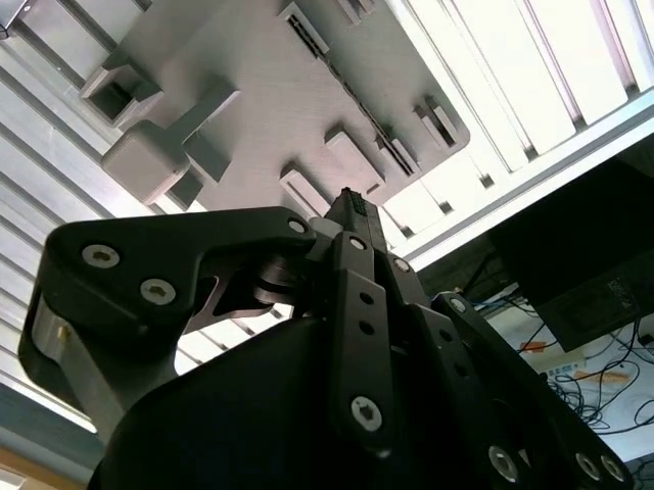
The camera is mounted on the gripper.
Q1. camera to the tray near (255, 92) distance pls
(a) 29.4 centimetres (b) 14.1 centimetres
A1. a

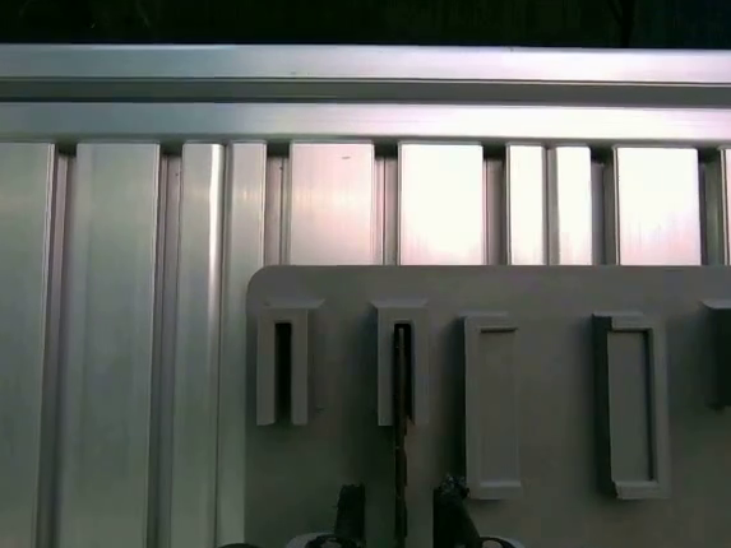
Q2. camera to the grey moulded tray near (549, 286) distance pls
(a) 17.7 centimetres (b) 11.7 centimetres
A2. a

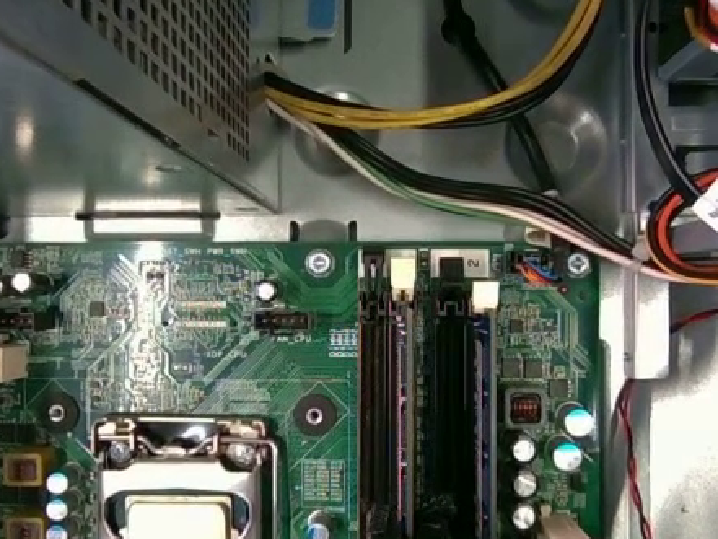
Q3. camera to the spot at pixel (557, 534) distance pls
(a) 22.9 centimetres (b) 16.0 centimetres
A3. b

